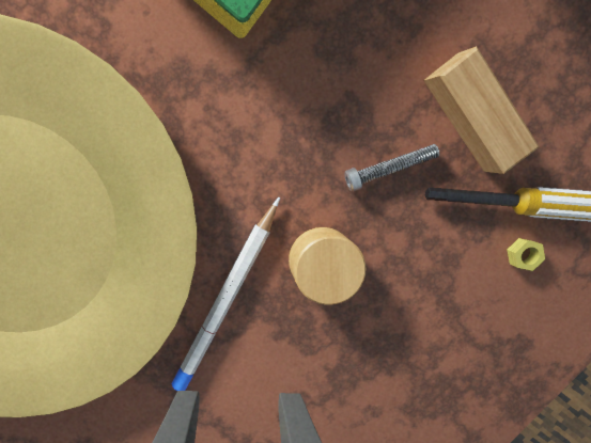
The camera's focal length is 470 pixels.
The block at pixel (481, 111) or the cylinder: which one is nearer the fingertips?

The cylinder

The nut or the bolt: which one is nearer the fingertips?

The bolt

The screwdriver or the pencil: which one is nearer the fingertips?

The pencil

